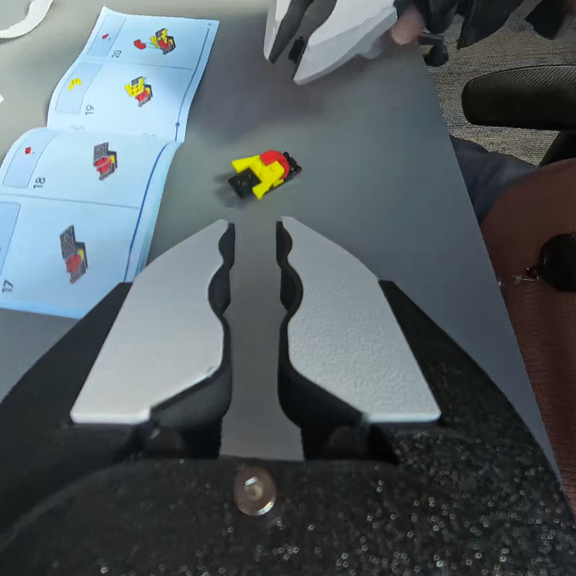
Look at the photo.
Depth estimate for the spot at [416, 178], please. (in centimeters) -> That's 23.3 cm.
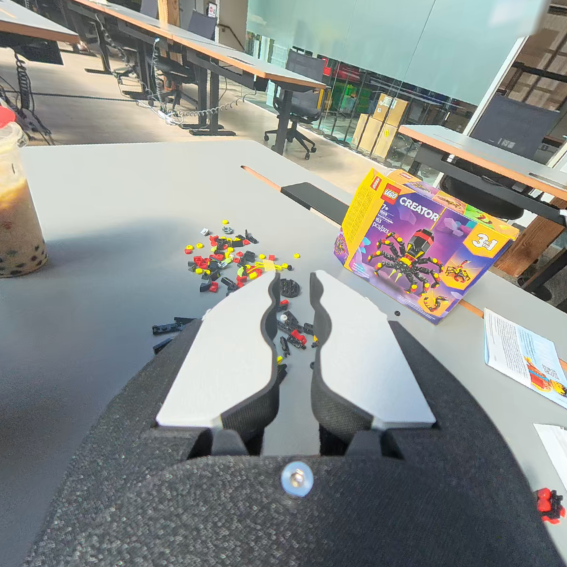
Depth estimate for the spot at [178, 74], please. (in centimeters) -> That's 317.8 cm.
